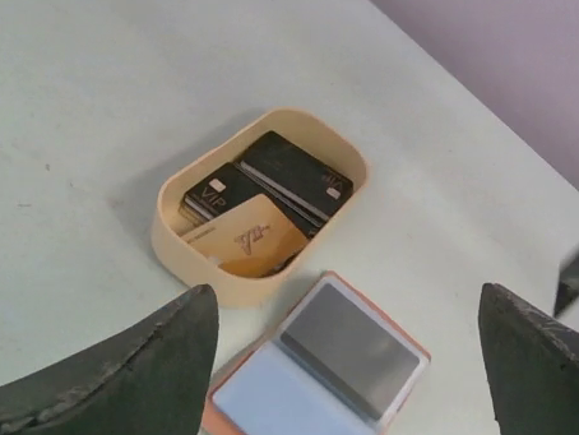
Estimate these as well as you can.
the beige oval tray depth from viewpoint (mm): 353
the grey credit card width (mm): 55
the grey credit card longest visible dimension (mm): 85
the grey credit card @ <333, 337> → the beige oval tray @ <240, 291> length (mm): 71
